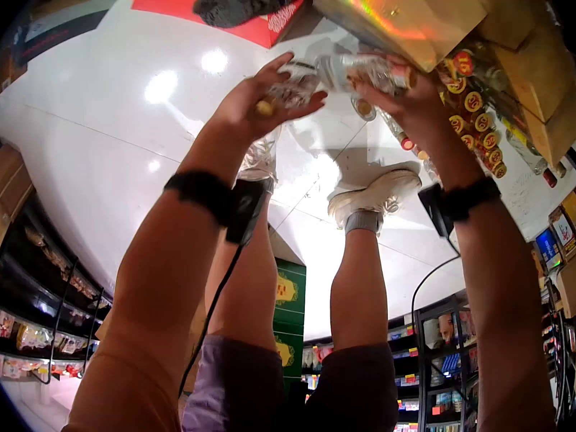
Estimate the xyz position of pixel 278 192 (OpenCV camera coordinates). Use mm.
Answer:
(-30, -70, 673)

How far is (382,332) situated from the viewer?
372mm

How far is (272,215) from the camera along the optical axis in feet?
2.49

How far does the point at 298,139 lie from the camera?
521mm

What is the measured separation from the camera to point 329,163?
573mm

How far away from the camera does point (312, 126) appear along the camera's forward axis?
0.49 metres

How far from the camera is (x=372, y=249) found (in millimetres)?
510

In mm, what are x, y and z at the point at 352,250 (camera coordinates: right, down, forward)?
(158, 85, 524)

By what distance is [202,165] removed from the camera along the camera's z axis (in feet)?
0.72

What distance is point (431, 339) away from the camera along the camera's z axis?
136.5 centimetres

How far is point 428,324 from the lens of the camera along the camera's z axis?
1.46 metres
